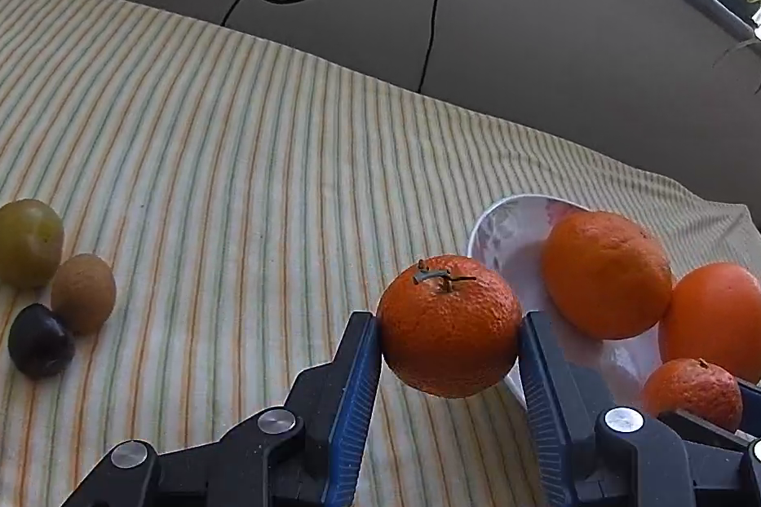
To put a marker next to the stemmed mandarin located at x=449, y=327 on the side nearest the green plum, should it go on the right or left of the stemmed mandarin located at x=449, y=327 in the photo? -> left
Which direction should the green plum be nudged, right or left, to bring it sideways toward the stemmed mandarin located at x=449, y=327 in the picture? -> right
